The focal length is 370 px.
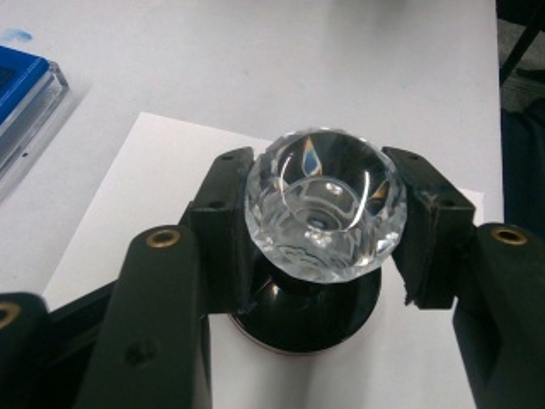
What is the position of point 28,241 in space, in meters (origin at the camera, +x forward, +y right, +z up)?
(0.133, -0.084, -0.013)

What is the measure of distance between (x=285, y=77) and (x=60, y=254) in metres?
0.119

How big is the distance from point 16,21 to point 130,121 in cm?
8.1

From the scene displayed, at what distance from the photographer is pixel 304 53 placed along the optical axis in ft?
0.604

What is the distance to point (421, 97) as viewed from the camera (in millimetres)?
177

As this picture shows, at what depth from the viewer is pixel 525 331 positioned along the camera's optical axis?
2.01 inches

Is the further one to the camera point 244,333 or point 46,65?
point 46,65

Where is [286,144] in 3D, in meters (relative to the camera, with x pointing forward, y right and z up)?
(0.090, 0.004, 0.015)

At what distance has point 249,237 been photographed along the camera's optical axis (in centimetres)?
8.9

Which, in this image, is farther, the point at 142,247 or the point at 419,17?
the point at 419,17

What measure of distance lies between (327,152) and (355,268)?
28mm

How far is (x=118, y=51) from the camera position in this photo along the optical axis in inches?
6.90

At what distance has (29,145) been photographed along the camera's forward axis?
0.491 feet

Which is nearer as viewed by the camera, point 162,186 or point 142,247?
point 142,247

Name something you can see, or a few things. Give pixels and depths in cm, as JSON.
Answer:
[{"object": "stamp", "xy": [324, 212], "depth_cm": 8.4}]

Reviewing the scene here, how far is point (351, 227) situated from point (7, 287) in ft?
0.375

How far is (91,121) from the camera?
15.7cm

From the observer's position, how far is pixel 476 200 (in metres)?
0.152
